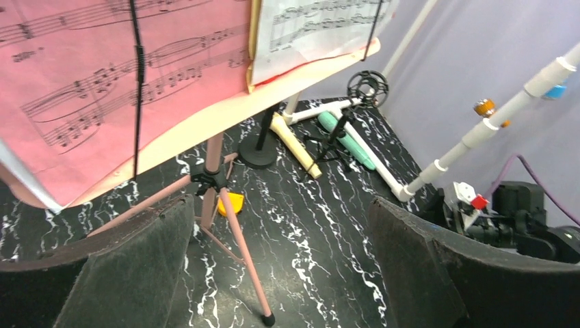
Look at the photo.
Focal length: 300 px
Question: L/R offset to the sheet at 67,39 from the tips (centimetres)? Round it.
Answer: Left 11 centimetres.

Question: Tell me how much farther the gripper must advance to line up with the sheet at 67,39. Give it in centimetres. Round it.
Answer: 6 centimetres.

